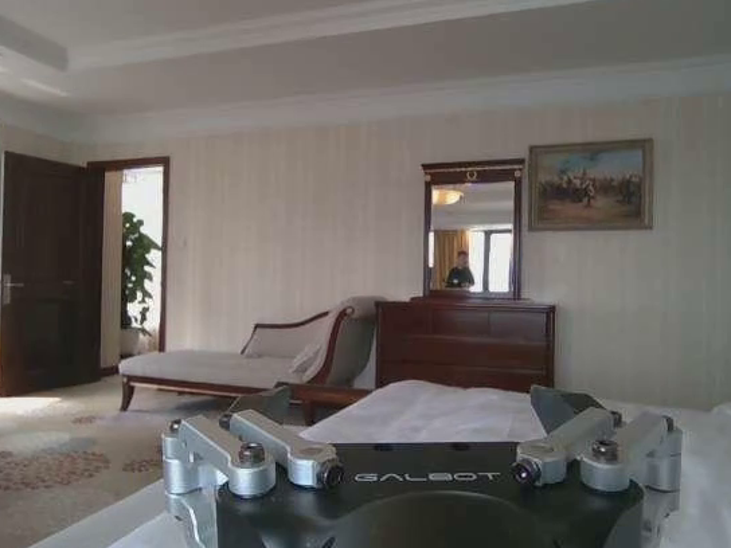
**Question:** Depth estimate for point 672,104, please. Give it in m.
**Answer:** about 3.429 m

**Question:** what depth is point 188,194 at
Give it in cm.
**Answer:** about 464.1 cm

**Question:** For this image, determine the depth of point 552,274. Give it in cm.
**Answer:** about 365.2 cm

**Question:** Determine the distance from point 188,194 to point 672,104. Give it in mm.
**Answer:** about 3788 mm

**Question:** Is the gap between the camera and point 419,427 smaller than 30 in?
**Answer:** nope

